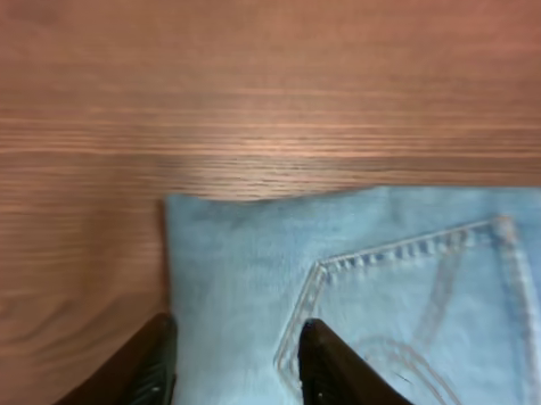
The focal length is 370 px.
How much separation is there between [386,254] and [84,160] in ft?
0.683

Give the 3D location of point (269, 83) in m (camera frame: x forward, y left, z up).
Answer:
(0.250, 0.001, 0.080)

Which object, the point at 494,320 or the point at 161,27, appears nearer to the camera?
the point at 161,27

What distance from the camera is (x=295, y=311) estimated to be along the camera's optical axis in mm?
244

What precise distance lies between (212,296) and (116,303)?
0.059 metres

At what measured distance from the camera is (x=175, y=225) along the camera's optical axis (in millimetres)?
232

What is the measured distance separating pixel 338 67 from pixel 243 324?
186 mm

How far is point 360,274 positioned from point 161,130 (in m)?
0.163

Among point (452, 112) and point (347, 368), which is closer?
point (347, 368)

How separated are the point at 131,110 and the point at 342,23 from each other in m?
0.158

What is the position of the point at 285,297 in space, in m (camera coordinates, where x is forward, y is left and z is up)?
(0.243, -0.009, -0.062)

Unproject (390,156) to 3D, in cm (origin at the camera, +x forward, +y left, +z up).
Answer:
(26.7, -8.3, 3.2)

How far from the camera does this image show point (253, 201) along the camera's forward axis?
244mm

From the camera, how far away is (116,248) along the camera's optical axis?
8.82 inches

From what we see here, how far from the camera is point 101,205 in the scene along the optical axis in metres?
0.223

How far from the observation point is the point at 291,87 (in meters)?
0.253

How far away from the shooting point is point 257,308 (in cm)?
23.9

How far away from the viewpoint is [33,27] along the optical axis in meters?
0.219

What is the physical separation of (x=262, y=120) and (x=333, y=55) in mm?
69

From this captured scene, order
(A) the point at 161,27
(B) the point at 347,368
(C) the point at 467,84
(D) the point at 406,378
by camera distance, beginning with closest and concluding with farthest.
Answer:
1. (B) the point at 347,368
2. (A) the point at 161,27
3. (D) the point at 406,378
4. (C) the point at 467,84

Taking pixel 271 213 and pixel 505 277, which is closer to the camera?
pixel 271 213

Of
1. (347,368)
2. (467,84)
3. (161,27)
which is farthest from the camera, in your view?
(467,84)

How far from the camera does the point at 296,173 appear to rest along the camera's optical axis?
0.251 m
